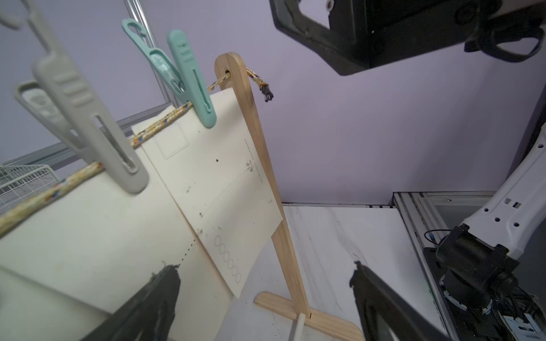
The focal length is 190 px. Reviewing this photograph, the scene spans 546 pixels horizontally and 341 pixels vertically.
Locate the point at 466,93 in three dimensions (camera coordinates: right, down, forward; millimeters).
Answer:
(487, -170, 471)

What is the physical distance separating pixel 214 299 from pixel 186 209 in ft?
0.245

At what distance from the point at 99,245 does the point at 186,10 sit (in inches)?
25.42

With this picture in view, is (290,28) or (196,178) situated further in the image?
(196,178)

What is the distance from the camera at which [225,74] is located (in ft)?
0.570

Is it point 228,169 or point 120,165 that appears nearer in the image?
point 120,165

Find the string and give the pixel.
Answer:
(159,127)

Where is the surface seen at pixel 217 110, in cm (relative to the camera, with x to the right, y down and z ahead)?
(-4.1, -4.3, 15.6)

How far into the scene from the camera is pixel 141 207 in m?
0.112

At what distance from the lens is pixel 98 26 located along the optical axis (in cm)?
48.3

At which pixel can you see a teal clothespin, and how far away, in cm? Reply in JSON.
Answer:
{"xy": [191, 79], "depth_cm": 12.7}

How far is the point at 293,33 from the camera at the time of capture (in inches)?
3.70

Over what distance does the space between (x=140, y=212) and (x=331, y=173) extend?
63.1 cm

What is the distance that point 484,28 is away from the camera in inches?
3.52

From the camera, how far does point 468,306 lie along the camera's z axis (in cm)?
34.2

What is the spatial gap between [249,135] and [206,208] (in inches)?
3.10

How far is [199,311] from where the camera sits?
0.140 meters

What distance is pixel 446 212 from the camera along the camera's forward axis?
54.7 cm

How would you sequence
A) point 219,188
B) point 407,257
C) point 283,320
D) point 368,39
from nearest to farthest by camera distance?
point 368,39
point 219,188
point 283,320
point 407,257
